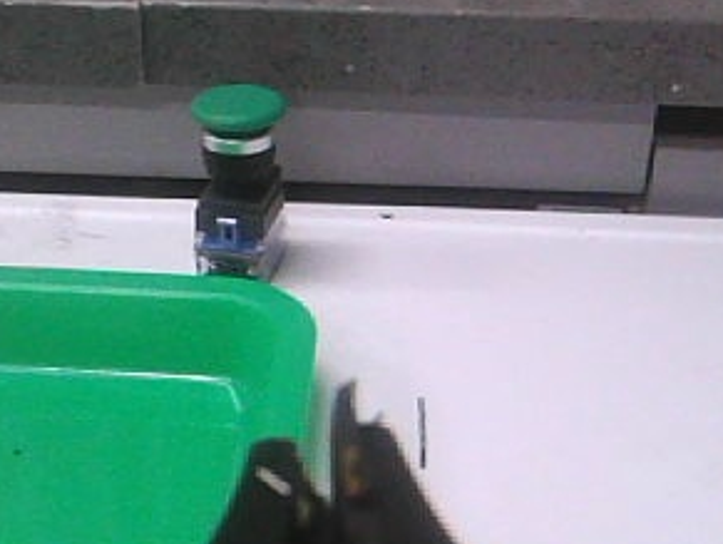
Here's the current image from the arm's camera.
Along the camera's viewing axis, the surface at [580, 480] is forty centimetres out.
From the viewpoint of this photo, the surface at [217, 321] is forty-three centimetres away.
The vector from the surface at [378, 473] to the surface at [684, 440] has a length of thirty-three centimetres.
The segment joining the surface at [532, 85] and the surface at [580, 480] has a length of nineteen centimetres.
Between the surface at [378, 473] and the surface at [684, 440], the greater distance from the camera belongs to the surface at [684, 440].
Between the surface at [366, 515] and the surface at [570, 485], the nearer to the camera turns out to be the surface at [366, 515].
